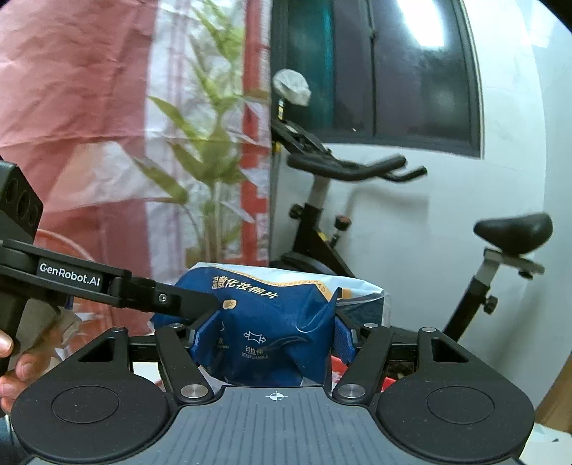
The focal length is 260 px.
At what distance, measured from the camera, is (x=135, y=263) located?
54.1 centimetres

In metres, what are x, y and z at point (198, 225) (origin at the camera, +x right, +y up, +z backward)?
(-0.191, 0.063, -0.657)

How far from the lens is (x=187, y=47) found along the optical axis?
485mm

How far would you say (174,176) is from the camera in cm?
57.0

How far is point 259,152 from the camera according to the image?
76.3 centimetres

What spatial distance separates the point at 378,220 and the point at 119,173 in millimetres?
941

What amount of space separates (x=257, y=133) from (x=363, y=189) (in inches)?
21.21

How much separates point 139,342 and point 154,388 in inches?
1.34

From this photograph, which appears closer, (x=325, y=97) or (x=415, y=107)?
(x=415, y=107)

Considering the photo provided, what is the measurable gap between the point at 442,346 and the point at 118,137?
0.580 metres

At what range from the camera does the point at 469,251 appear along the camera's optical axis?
816 mm

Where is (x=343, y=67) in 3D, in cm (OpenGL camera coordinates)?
(35.6, 94.1, -111.1)

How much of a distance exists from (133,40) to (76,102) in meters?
0.189

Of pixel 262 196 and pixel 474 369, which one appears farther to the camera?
pixel 262 196

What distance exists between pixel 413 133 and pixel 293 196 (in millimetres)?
635

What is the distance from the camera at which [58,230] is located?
0.383 m

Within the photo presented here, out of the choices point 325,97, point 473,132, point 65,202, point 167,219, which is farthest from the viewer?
point 325,97

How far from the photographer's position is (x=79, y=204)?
0.410m

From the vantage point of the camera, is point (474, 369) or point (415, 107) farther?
point (415, 107)

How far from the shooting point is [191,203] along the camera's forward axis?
627 mm

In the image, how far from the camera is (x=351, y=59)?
3.506 ft

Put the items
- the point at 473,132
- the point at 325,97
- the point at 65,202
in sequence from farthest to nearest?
the point at 325,97 > the point at 473,132 > the point at 65,202

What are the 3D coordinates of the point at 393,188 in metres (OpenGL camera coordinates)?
(0.477, 0.246, -0.977)
